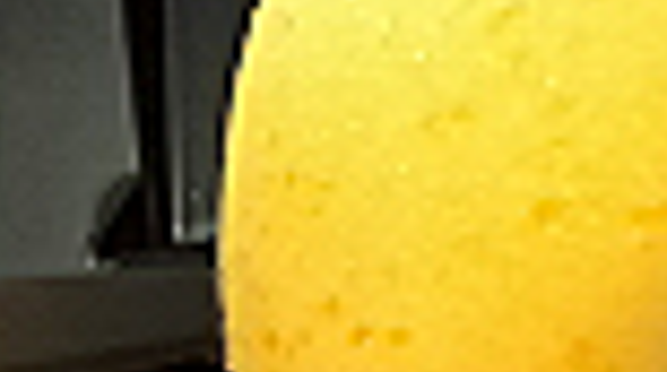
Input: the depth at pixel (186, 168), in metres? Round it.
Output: 0.51 metres
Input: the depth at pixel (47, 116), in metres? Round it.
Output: 0.54 metres
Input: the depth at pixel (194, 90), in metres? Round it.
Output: 0.52 metres
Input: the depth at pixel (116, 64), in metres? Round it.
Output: 0.52 metres
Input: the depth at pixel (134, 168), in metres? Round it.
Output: 0.50 metres
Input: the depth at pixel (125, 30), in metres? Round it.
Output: 0.52 metres
